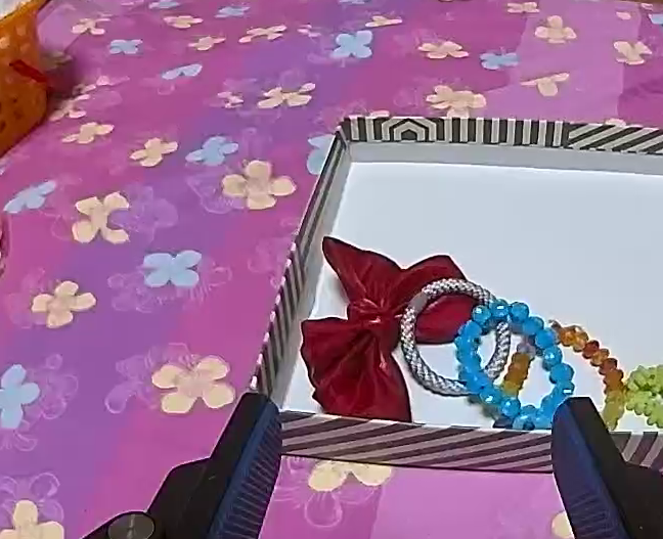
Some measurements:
**Depth estimate for pixel (137, 252), please. A rough figure will do. Tell me briefly.**
Roughly 39 centimeters from the viewpoint.

**Which object has the greater depth, pixel (351, 354) or pixel (586, 4)? Tell me briefly.**
Pixel (586, 4) sits farther back.

**Work out how far pixel (47, 493) is from the camera's viewpoint. A rough figure will do. Tell me briefly.**
Maybe 27 centimeters.

**Depth of pixel (488, 89) from the viewer? A rough figure will do. Tell me briefly.**
The camera is 49 centimeters from pixel (488, 89).

**I need to know: is pixel (427, 290) nearer the camera than pixel (27, 30) is? True or false?**
true

**Work out how far pixel (427, 290) is from pixel (137, 252). A rough figure will do. Tell me briefly.**
Best guess: 19 centimeters.

